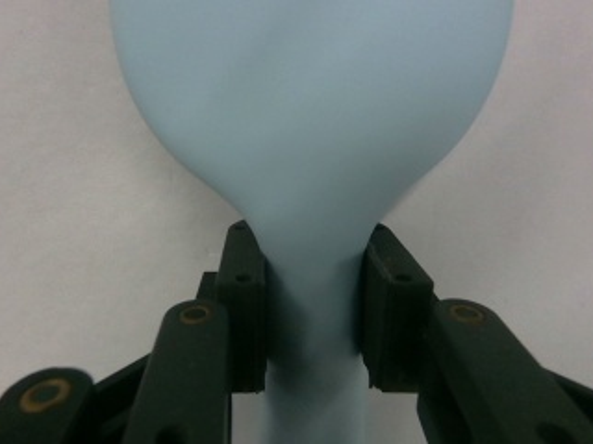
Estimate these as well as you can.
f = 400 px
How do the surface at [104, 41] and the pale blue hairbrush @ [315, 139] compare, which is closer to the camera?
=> The pale blue hairbrush @ [315, 139] sits closer.
